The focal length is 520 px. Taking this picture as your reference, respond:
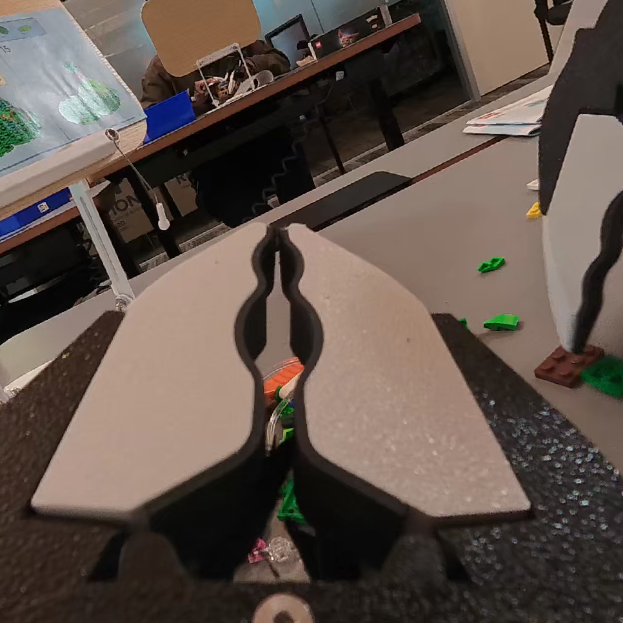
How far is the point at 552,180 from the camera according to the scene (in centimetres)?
20.8

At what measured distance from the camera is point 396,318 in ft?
0.317

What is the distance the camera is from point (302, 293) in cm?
10.1

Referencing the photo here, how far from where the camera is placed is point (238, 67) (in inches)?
65.66

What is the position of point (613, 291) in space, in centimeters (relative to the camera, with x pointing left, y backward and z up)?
(-14.2, -26.0, 1.1)

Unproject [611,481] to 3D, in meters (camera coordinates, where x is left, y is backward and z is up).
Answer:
(-0.038, -0.073, -0.021)

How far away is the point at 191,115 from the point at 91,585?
1.886 metres

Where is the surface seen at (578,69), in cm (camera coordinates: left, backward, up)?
(-10.0, -19.7, 9.3)

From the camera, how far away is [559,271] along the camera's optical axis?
208mm

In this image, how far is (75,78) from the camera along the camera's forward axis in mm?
426

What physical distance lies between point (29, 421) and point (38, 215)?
2097 millimetres

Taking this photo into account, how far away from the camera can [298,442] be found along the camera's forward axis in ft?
0.248

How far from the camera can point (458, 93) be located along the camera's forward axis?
4.164 m

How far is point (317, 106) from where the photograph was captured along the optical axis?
5.526 feet
